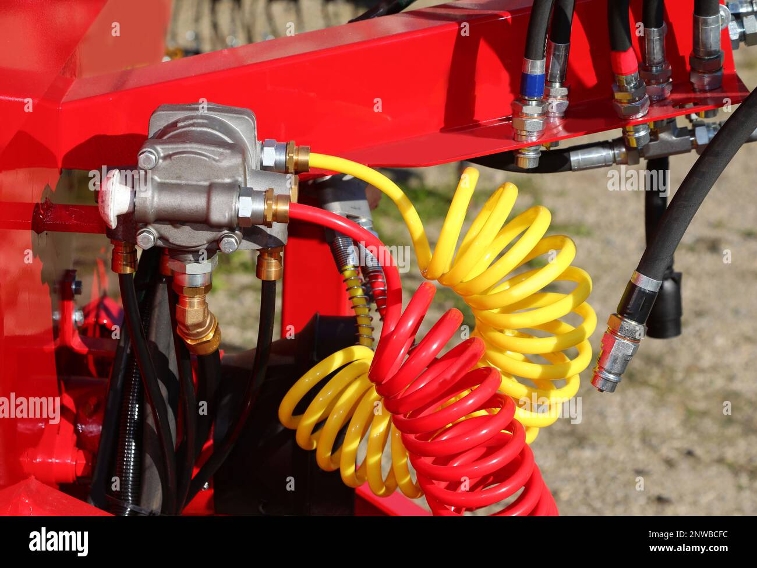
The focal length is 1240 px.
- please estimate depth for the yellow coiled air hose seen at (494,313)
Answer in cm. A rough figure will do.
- 85 centimetres
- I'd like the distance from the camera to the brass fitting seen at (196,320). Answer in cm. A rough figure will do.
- 81 centimetres
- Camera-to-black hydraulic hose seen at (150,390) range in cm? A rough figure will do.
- 84 centimetres
